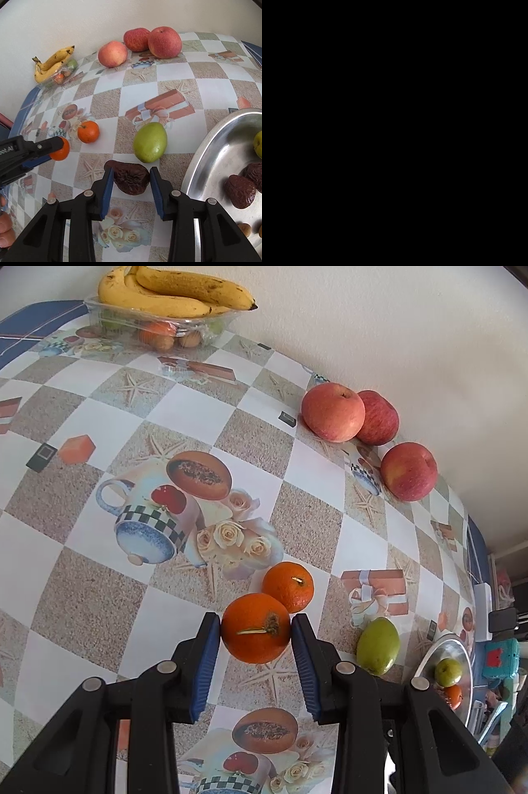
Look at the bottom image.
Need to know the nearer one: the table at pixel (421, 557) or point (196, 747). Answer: Point (196, 747).
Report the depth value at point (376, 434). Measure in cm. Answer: 28.7 cm.
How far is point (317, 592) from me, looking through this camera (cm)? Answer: 19.4 cm.
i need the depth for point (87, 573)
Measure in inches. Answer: 5.0 in.
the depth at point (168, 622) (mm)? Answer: 140 mm.
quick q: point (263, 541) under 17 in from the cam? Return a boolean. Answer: True
